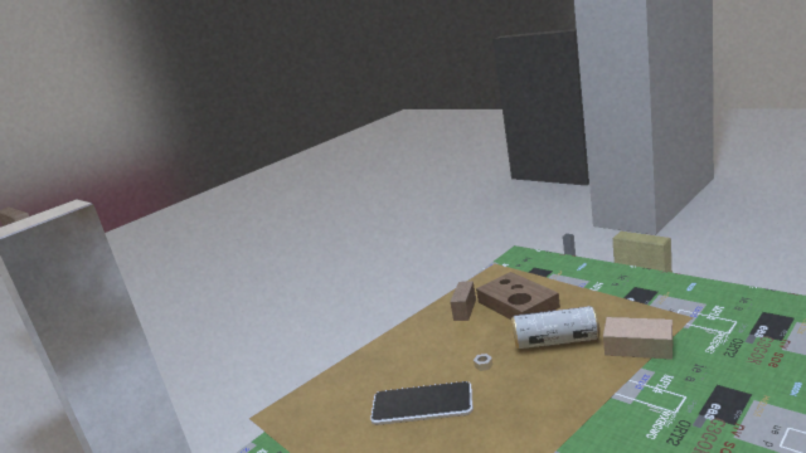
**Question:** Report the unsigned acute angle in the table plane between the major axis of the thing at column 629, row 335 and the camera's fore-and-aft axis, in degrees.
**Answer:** 64 degrees

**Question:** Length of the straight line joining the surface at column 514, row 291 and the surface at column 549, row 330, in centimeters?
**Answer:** 16.0cm

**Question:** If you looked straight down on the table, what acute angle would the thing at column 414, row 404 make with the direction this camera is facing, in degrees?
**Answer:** 82 degrees

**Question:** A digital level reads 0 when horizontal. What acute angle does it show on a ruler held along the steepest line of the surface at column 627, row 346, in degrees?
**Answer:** 90 degrees

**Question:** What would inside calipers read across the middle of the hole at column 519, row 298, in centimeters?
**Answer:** 4.3cm

